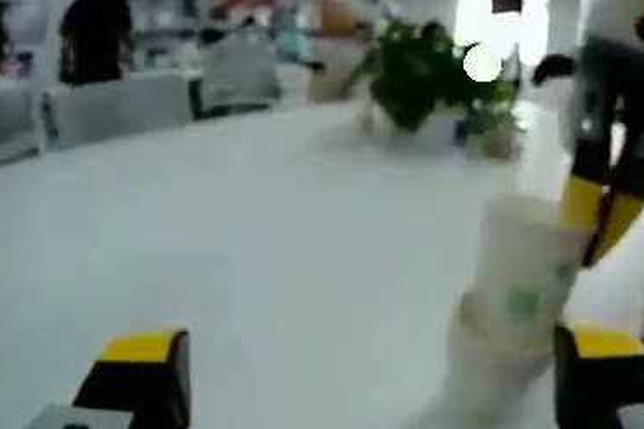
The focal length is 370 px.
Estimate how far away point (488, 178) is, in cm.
74.6
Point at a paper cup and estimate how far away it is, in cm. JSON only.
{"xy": [530, 256], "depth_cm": 16.8}
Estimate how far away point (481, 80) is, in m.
0.796
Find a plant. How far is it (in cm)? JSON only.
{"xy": [415, 70], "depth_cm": 76.3}
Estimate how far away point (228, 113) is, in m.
2.487
